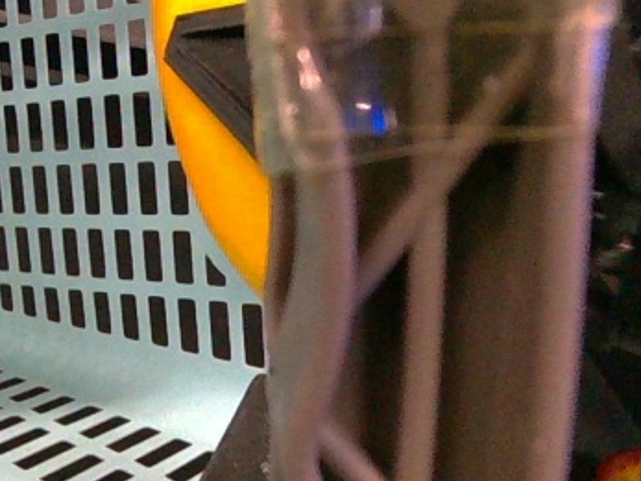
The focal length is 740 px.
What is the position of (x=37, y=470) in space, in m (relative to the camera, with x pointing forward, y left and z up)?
(0.246, 0.098, -0.080)

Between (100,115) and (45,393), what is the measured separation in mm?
119

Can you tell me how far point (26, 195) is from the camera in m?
0.32

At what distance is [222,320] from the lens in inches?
11.58

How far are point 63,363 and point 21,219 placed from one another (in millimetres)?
68

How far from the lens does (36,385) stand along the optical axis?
1.002 feet

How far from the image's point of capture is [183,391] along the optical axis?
0.973 ft

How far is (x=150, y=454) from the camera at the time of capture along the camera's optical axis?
26.1cm

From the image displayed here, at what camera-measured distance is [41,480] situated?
240 mm

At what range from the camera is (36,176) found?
0.31 meters

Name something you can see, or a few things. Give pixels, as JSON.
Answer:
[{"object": "grey-brown handles", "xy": [440, 357]}]

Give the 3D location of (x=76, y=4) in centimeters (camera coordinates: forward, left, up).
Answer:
(28.8, 9.7, 9.6)

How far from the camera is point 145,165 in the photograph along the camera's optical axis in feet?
0.95

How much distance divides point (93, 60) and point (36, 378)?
0.459ft
